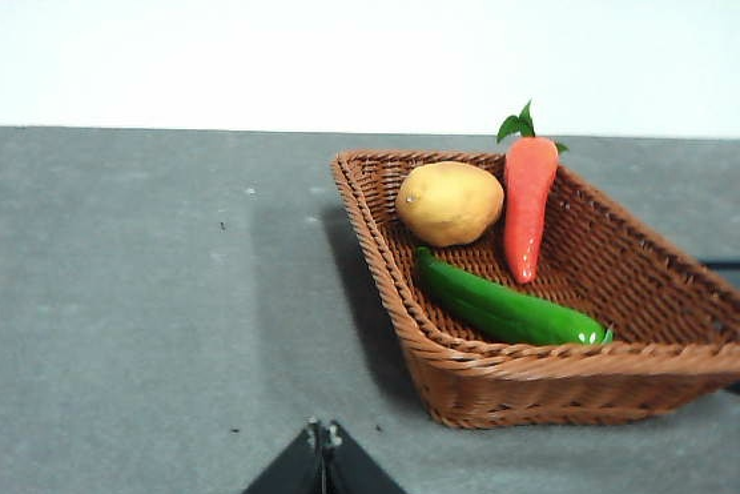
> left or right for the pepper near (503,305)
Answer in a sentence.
To center on the pepper near (503,305), the arm must translate right.
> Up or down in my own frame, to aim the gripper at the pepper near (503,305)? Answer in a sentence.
For pointing at the pepper near (503,305), the required vertical shift in the gripper frame is down.
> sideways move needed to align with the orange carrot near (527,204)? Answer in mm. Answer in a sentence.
Taken left-right from the claw, the orange carrot near (527,204) is located 152 millimetres to the right.
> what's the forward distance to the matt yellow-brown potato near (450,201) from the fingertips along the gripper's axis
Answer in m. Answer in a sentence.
The gripper's remaining advance to be level with the matt yellow-brown potato near (450,201) is 0.324 metres.
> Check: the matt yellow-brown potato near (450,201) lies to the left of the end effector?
no
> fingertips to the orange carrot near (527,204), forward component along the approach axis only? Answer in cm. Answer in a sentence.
Moving straight along its axis, the tool tip reaches the level of the orange carrot near (527,204) after 33.8 centimetres.
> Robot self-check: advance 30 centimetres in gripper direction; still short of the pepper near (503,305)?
no
